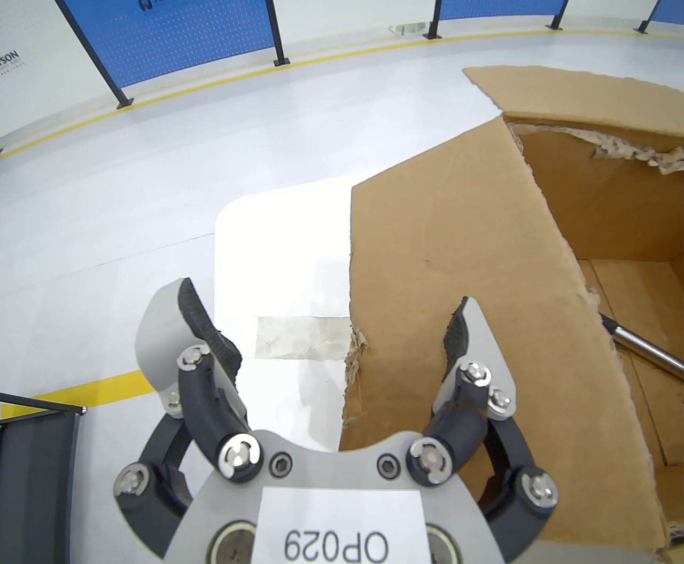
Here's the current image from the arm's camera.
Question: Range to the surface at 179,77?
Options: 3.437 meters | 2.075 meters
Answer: 2.075 meters

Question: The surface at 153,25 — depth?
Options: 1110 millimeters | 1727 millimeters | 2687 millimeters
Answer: 1727 millimeters

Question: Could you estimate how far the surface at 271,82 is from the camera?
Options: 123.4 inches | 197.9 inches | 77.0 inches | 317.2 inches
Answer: 77.0 inches

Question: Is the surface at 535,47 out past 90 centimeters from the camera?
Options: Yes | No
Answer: Yes

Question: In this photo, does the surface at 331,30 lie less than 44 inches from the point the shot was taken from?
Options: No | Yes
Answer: No

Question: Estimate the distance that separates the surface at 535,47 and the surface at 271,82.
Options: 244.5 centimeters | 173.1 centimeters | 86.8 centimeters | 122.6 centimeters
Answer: 244.5 centimeters

